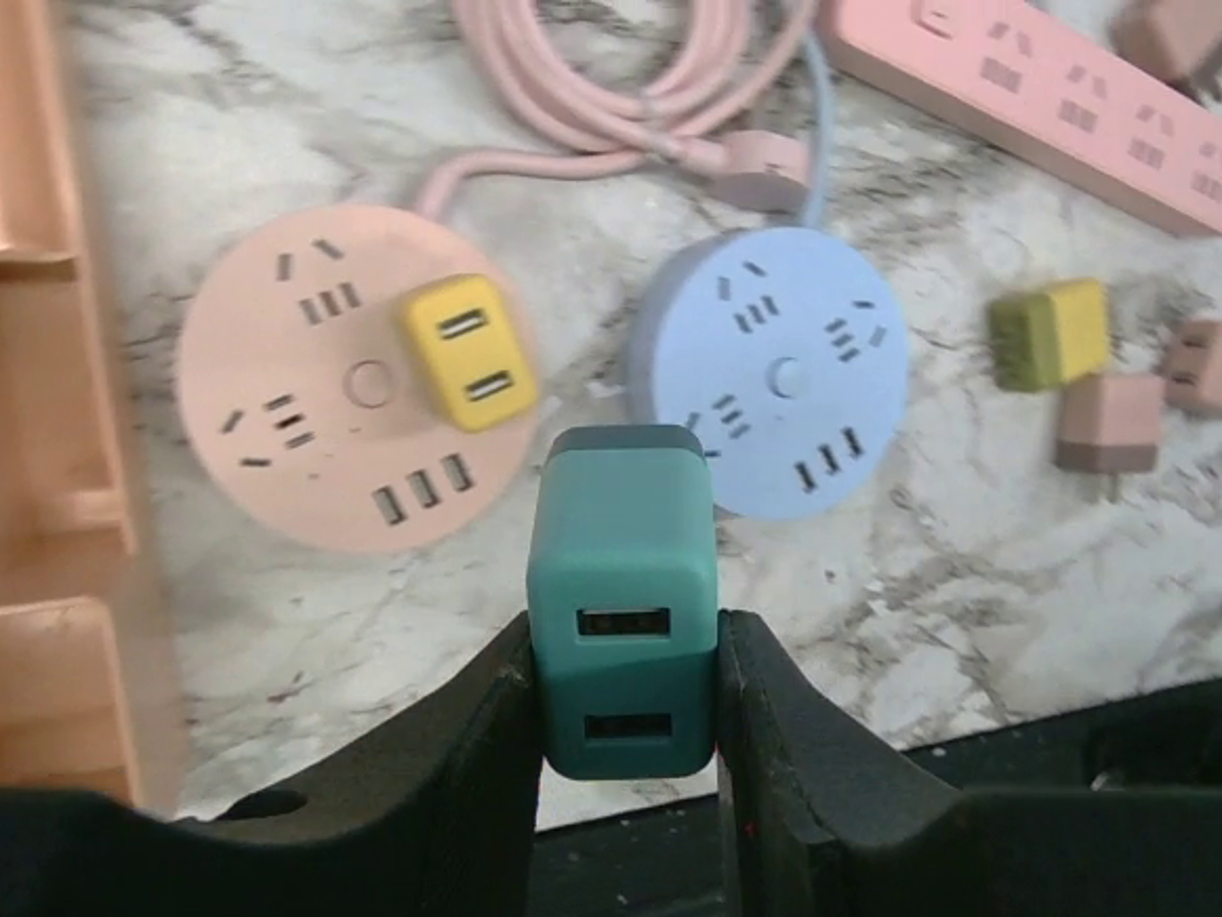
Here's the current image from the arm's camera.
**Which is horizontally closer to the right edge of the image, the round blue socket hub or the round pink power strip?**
The round blue socket hub

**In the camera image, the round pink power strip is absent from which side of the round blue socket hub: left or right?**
Right

